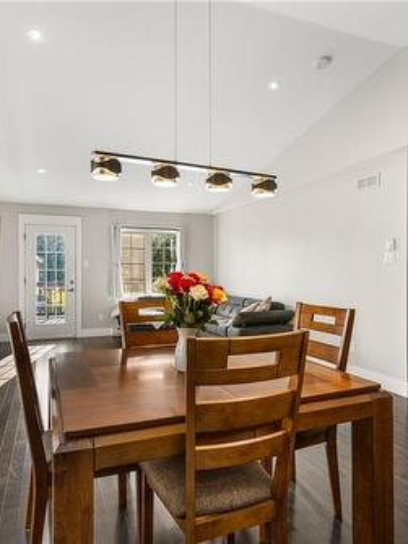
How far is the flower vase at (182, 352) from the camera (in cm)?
176.6
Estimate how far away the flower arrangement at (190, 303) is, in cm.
177.8
